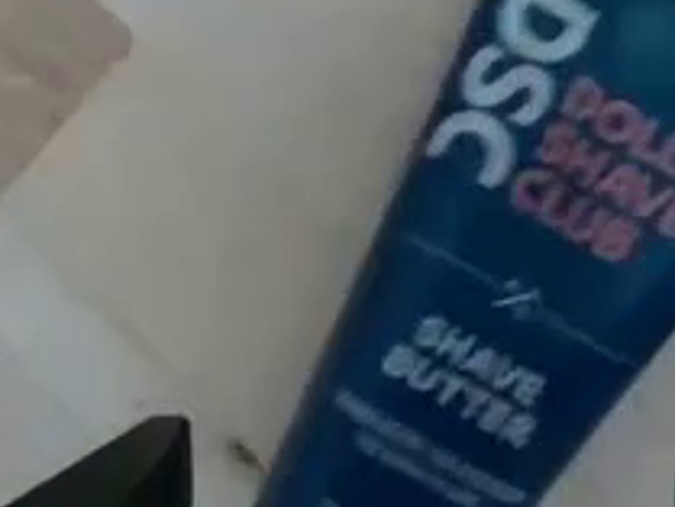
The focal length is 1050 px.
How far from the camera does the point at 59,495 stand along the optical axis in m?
0.08

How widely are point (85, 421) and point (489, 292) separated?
0.07 metres

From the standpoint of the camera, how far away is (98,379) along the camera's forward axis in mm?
150

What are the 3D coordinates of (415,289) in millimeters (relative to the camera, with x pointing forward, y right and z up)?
(120, 9, -4)

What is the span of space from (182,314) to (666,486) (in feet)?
0.23

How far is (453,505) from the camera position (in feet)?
0.40

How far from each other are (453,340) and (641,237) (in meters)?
0.02

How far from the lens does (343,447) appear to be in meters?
0.12

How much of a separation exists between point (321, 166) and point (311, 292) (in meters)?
0.02

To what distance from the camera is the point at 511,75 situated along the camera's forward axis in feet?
0.39

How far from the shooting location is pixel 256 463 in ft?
0.49

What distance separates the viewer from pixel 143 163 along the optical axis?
0.14 meters

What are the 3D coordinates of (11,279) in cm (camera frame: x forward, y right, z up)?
(14.8, -4.6, -0.4)

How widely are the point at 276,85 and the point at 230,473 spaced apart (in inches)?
2.21

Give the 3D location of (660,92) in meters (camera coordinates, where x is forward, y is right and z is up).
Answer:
(0.120, 0.037, 0.018)

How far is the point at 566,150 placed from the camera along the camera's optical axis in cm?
12.0

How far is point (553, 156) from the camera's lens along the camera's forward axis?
0.12m

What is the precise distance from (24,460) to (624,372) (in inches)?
3.49
